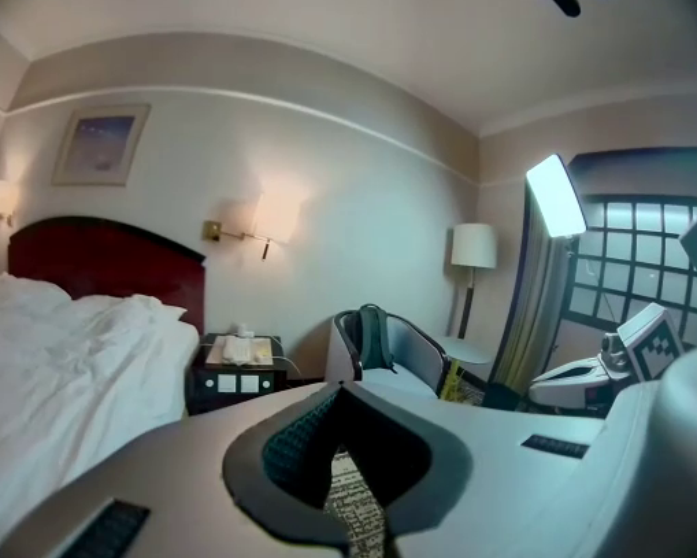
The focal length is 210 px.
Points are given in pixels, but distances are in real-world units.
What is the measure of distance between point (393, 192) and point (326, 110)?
34.31 inches

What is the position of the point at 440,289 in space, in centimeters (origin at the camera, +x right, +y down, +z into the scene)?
(96.4, 11.6, 208.5)

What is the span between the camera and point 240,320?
133.9 centimetres

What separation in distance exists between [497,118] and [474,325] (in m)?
2.42

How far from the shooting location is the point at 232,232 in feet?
4.07

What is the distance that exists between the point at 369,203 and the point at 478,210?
1513mm

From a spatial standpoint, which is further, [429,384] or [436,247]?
[436,247]

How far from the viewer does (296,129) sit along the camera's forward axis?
4.259 feet

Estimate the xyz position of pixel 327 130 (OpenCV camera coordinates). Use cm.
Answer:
(-15.2, -114.0, 139.1)

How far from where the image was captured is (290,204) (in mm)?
1174

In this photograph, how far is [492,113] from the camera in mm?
1690

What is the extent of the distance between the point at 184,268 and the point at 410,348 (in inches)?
67.55

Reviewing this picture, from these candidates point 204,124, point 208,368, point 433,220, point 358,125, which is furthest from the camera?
point 433,220

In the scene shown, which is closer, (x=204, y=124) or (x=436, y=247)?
(x=204, y=124)

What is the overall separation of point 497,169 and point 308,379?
297.4 centimetres

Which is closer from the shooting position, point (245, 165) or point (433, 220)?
point (245, 165)

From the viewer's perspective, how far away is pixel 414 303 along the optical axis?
1.96m

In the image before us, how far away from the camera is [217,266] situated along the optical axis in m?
1.23

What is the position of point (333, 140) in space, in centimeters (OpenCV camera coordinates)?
(-11.1, -106.7, 141.9)

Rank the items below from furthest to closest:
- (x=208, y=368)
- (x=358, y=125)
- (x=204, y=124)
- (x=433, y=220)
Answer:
(x=433, y=220), (x=358, y=125), (x=204, y=124), (x=208, y=368)

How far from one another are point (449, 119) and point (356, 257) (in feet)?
6.51

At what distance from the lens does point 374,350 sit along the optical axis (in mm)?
1422

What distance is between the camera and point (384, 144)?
159.6 cm
